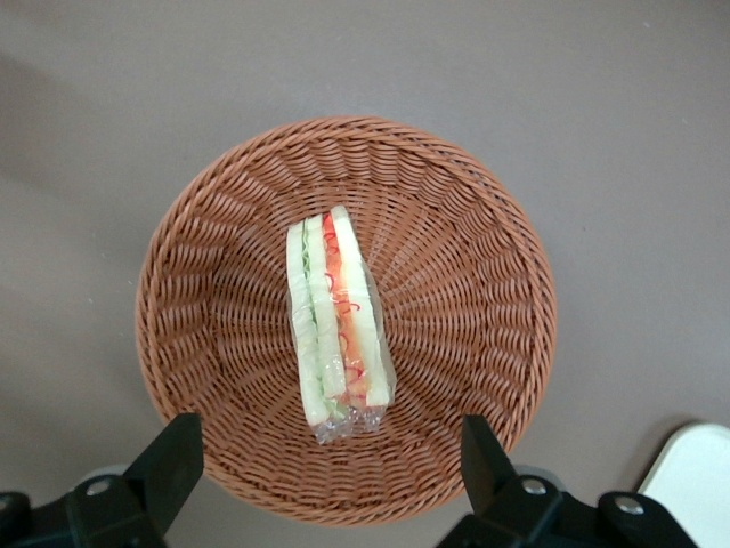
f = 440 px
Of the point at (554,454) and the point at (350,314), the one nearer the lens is the point at (350,314).
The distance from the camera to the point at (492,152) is 0.345m.
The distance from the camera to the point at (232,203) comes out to 0.316m.
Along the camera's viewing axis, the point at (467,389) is 0.356m out.
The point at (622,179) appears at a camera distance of 0.349m.
